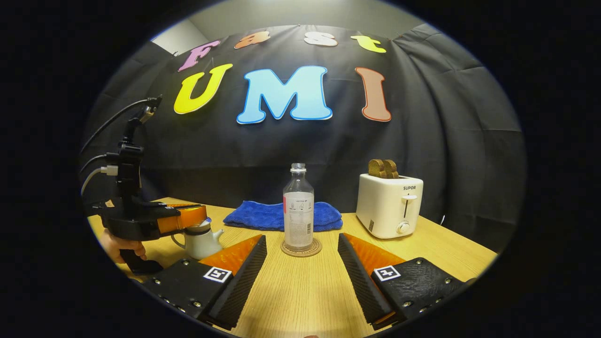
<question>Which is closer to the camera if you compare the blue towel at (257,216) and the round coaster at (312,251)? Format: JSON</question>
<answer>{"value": "round coaster"}</answer>
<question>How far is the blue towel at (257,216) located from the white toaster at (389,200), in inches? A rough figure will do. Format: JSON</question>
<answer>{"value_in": 14}</answer>
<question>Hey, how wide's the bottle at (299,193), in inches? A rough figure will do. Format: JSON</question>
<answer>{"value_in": 2}</answer>
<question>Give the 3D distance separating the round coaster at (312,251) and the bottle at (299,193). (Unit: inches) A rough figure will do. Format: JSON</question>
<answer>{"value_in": 6}</answer>
